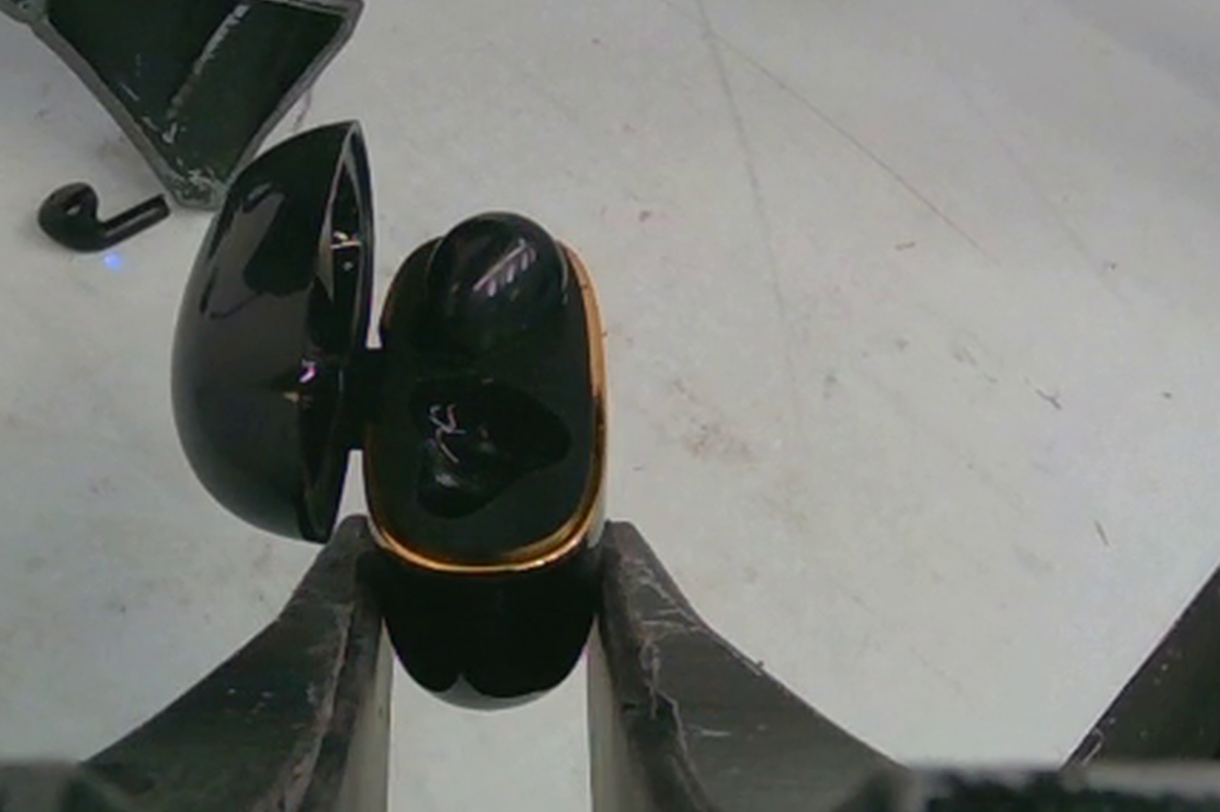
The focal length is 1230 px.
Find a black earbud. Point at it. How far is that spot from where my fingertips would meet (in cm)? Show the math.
Where the fingertips would meet: pixel (504, 545), depth ≈ 14.9 cm
Black earbud: pixel (66, 212), depth ≈ 30.1 cm
Forward = object depth − fingertip depth = 30.1 − 14.9 = 15.2 cm
Right of the fingertips ≈ -11.0 cm
Down from the fingertips ≈ -6.4 cm
Straight-line distance = √(forward² + right² + down²) = √(15.2² + (-11.0)² + (-6.4)²) = 19.8 cm
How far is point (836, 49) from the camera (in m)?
0.389
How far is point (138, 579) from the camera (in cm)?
25.8
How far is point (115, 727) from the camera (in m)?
0.241
